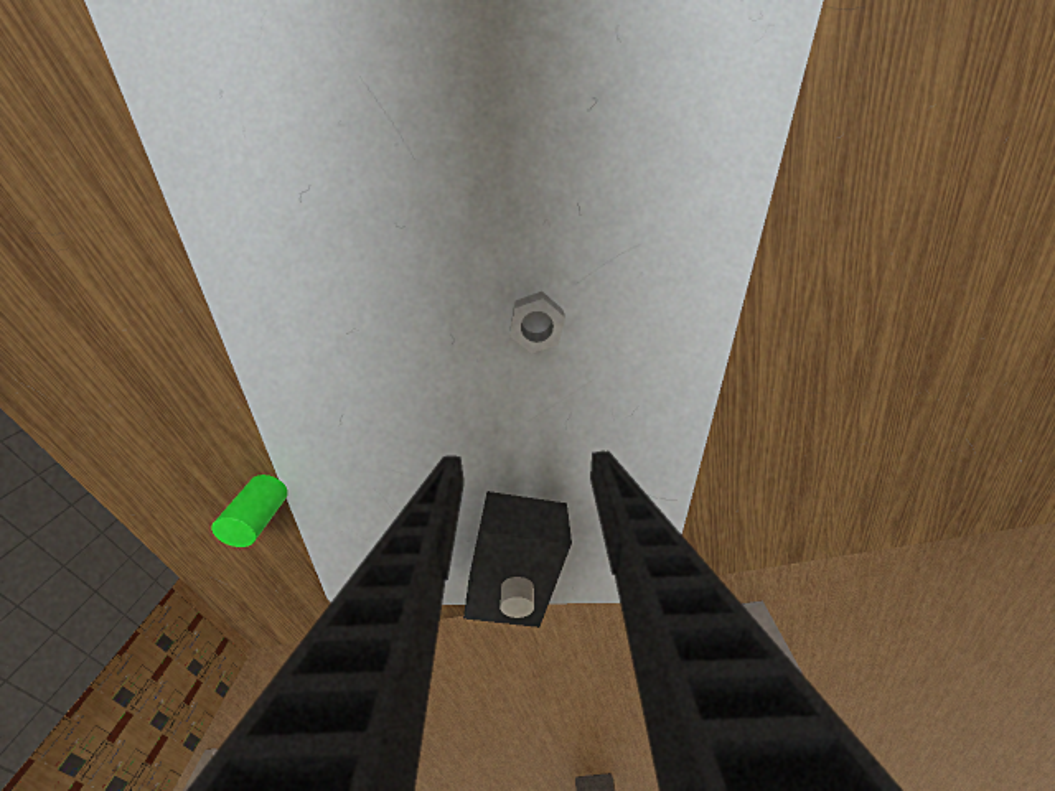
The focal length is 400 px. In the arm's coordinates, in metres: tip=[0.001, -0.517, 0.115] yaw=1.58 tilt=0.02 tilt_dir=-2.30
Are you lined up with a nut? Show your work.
Nut: pixel (543, 336)
Going straight down, the gripper lands at: (525, 342)
Error right in the picture ≈ 0.009 m
Error up in the picture ≈ 0.000 m
Picture right, in the arm's axes = (cos(yaw), sin(yaw)) = (cos(1.58), sin(1.58)) = (-0.009, 1.000)
Picture up, in the arm's axes = (-sin(yaw), cos(yaw)) = (-1.000, -0.009)
Move = error right * picture right + error up * picture up = 0.009 * (-0.009, 1.000) + 0.000 * (-1.000, -0.009) = (0.000, 0.009) m
New position = tip + move = (0.001, -0.517) + (0.000, 0.009) = (0.001, -0.508) m
Length of the move = sqrt(0.000^2 + 0.009^2) = 0.009 m
Lined up (within 0.02 m)? 0.009 < 0.02, so yes
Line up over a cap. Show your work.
Cap: pixel (516, 597)
Going straight down, the gripper lands at: (525, 342)
Error right in the picture ≈ -0.010 m
Error up in the picture ≈ -0.156 m
Picture right, in the arm's axes = (cos(yaw), sin(yaw)) = (cos(1.58), sin(1.58)) = (-0.009, 1.000)
Picture up, in the arm's axes = (-sin(yaw), cos(yaw)) = (-1.000, -0.009)
Move = error right * picture right + error up * picture up = -0.010 * (-0.009, 1.000) + (-0.156) * (-1.000, -0.009) = (0.156, -0.009) m
New position = tip + move = (0.001, -0.517) + (0.156, -0.009) = (0.157, -0.526) m
Length of the move = sqrt(0.156^2 + (-0.009)^2) = 0.156 m
Lined up before the move (within 0.02 m)? 0.156 >= 0.02, so no
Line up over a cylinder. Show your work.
Cylinder: pixel (249, 511)
Going straight down, the gripper lands at: (525, 342)
Error right in the picture ≈ -0.169 m
Error up in the picture ≈ -0.097 m
Picture right, in the arm's axes = (cos(yaw), sin(yaw)) = (cos(1.58), sin(1.58)) = (-0.009, 1.000)
Picture up, in the arm's axes = (-sin(yaw), cos(yaw)) = (-1.000, -0.009)
Move = error right * picture right + error up * picture up = -0.169 * (-0.009, 1.000) + (-0.097) * (-1.000, -0.009) = (0.099, -0.168) m
New position = tip + move = (0.001, -0.517) + (0.099, -0.168) = (0.100, -0.685) m
Length of the move = sqrt(0.099^2 + (-0.168)^2) = 0.195 m
Lined up before the move (within 0.02 m)? 0.195 >= 0.02, so no
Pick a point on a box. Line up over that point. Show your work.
Box: pixel (516, 551)
Going straight down, the gripper lands at: (525, 342)
Error right in the picture ≈ -0.010 m
Error up in the picture ≈ -0.131 m
Picture right, in the arm's axes = (cos(yaw), sin(yaw)) = (cos(1.58), sin(1.58)) = (-0.009, 1.000)
Picture up, in the arm's axes = (-sin(yaw), cos(yaw)) = (-1.000, -0.009)
Move = error right * picture right + error up * picture up = -0.010 * (-0.009, 1.000) + (-0.131) * (-1.000, -0.009) = (0.131, -0.009) m
New position = tip + move = (0.001, -0.517) + (0.131, -0.009) = (0.132, -0.526) m
Length of the move = sqrt(0.131^2 + (-0.009)^2) = 0.131 m
Lined up before the move (within 0.02 m)? 0.131 >= 0.02, so no
